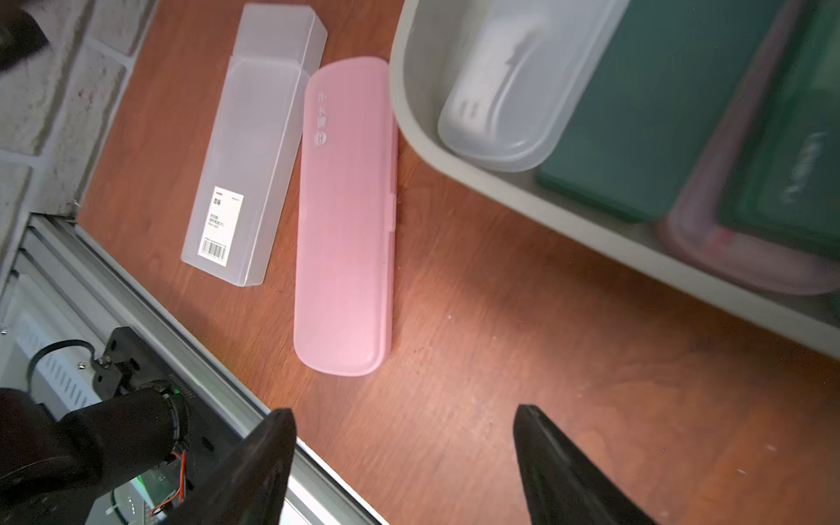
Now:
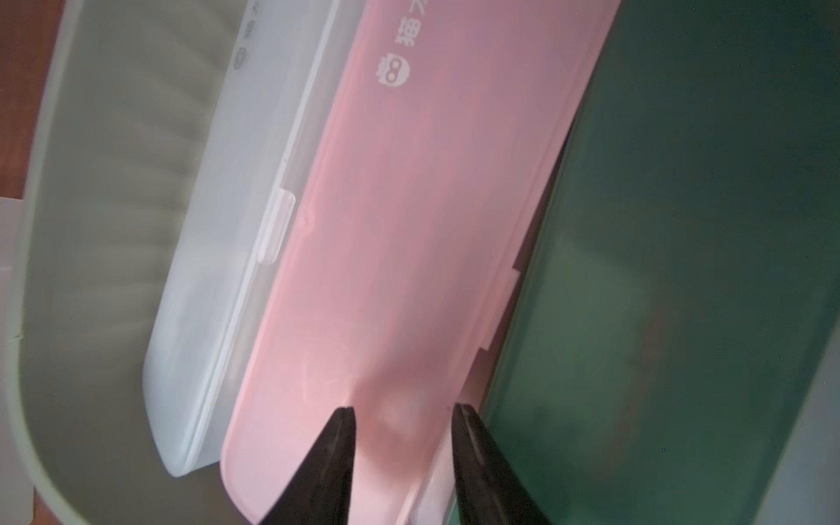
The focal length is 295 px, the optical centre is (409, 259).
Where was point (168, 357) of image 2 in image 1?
[477, 90]
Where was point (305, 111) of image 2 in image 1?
out of view
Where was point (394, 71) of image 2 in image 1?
out of view
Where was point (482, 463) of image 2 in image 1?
on the gripper
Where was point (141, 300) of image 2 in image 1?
[437, 68]
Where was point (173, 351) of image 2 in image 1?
[485, 82]
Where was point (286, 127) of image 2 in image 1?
out of view
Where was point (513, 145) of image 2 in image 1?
out of view
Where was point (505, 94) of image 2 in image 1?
out of view
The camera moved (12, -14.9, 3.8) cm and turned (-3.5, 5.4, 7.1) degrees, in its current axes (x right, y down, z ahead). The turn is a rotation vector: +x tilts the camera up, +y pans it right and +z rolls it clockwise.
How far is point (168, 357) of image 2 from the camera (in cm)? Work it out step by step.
Same point in image 1: (477, 90)
Lens distortion: small, but non-square pixels can throw off triangulation
Depth ~ 13.3 cm
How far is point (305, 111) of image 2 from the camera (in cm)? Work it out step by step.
Same point in image 1: out of view, so can't triangulate
Depth ~ 11.3 cm
